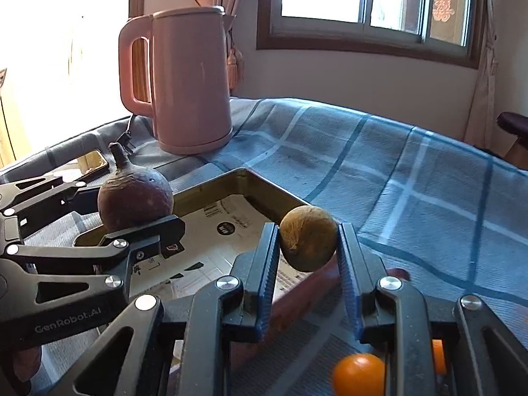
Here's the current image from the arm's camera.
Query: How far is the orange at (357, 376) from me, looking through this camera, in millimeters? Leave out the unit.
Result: 119
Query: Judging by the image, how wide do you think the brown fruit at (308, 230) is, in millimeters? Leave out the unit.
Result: 23
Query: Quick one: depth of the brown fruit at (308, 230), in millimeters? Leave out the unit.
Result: 107
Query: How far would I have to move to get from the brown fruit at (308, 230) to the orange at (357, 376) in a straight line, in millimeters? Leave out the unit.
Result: 102
